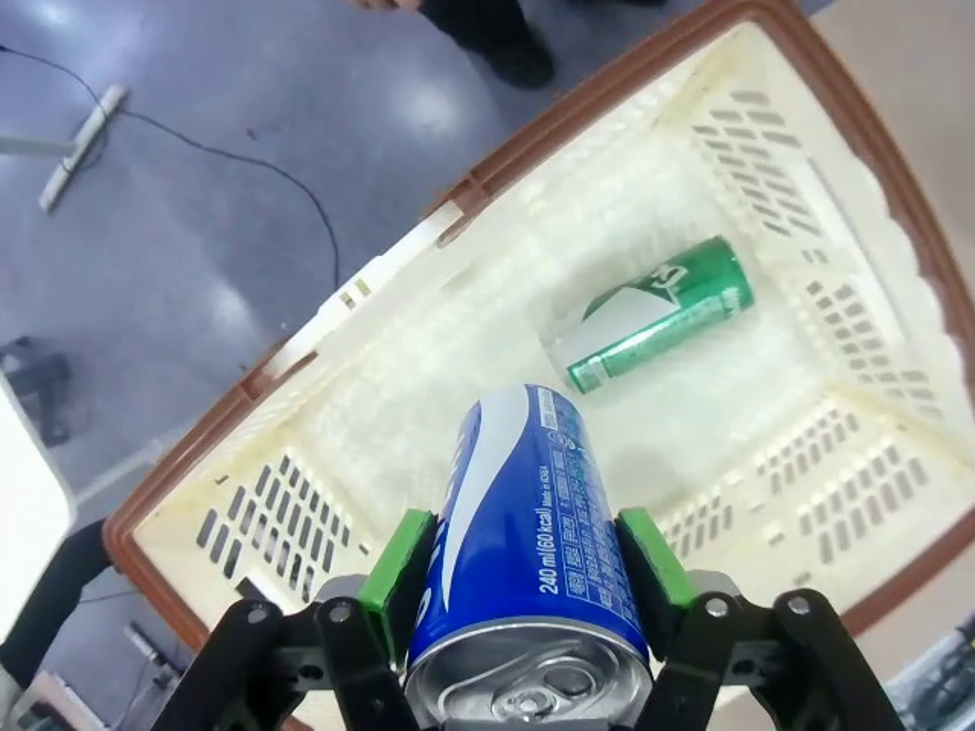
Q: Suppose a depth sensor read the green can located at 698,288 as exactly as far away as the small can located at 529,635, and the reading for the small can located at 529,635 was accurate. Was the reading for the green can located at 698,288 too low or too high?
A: too low
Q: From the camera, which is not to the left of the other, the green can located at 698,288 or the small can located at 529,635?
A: the green can
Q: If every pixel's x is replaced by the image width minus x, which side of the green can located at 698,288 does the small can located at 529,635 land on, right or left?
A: right
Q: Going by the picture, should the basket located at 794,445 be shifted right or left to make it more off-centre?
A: right
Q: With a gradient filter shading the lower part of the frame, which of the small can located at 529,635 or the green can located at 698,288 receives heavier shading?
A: the small can
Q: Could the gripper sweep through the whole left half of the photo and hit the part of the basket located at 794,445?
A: no
